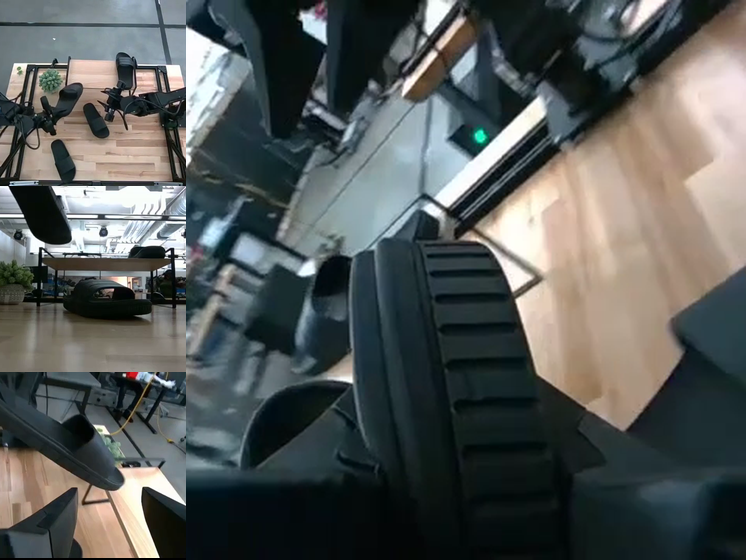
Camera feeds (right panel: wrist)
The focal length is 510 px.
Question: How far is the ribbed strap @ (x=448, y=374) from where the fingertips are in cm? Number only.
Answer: 4.0

